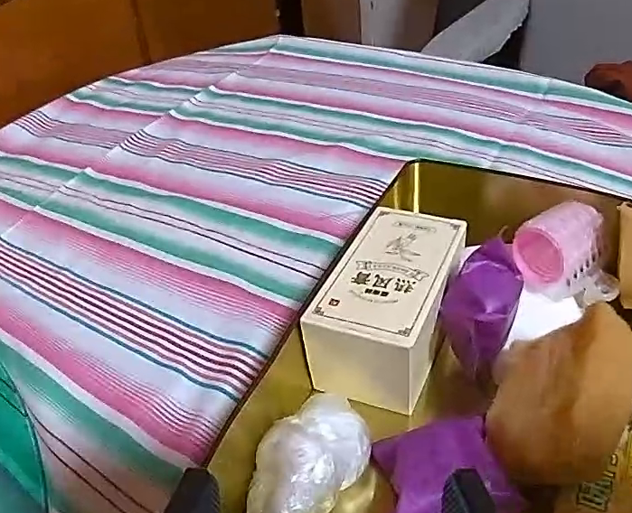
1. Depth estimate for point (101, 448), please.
I'd estimate 9.8 in.
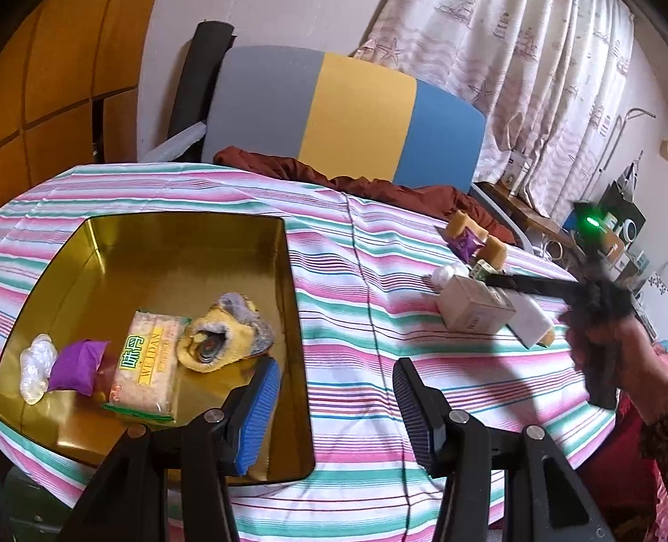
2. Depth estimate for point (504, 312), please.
I'd estimate 11.8 in.
